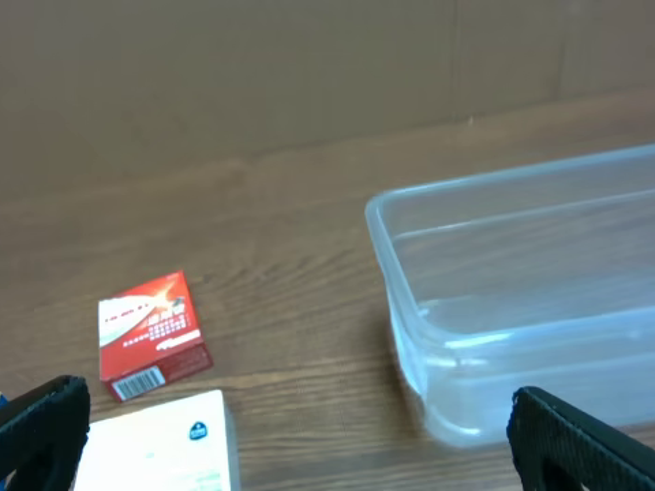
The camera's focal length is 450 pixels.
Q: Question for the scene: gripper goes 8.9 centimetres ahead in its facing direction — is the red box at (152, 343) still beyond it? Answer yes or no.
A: yes
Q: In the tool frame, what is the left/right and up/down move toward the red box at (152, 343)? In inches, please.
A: left 4.0 inches / down 4.9 inches
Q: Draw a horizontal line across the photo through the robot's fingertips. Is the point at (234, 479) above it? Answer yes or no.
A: no
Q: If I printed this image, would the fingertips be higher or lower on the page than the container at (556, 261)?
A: lower
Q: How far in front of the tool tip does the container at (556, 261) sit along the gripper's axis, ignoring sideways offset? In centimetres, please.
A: 22.3 centimetres
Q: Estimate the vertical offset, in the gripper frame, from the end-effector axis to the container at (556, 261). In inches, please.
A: down 3.3 inches
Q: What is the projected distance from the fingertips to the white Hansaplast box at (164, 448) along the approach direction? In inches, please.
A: 3.7 inches
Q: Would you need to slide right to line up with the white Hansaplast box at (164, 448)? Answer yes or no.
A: no
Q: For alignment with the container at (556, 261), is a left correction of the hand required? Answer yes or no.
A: no
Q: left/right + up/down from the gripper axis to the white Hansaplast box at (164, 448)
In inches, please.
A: left 2.8 inches / down 5.1 inches
